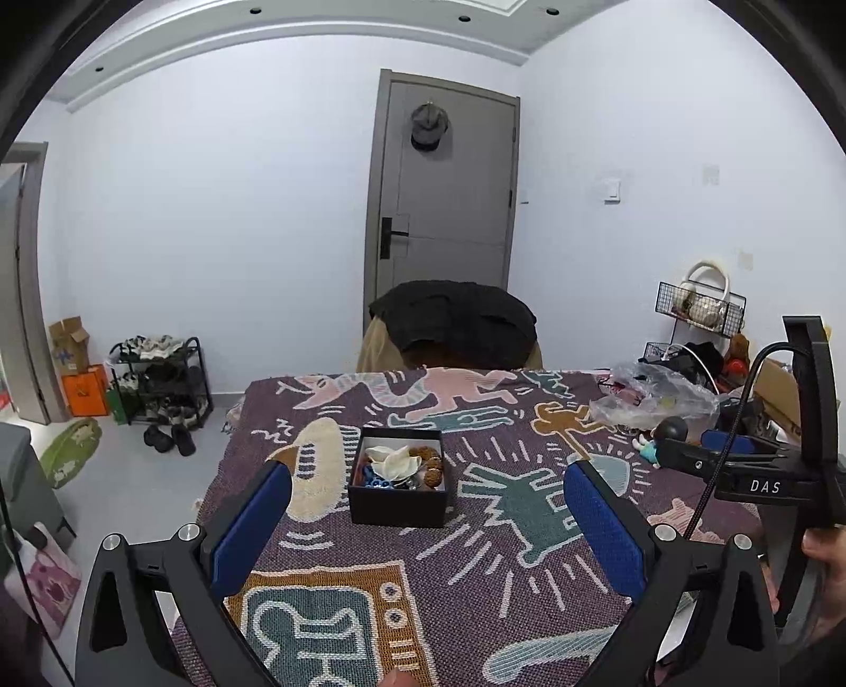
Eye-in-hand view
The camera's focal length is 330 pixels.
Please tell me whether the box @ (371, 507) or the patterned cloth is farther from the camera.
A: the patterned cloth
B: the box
B
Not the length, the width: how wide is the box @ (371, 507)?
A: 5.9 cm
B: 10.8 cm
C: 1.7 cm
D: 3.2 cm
B
